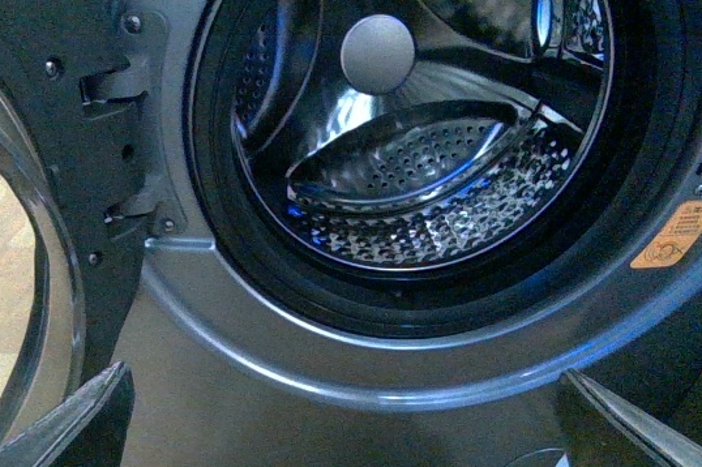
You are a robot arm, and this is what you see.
**How far forward along the gripper's pointing direction does the washing machine at pixel (x=322, y=285) sit relative to the gripper's fingertips? Tell me briefly.**
Estimated 35.0 centimeters.

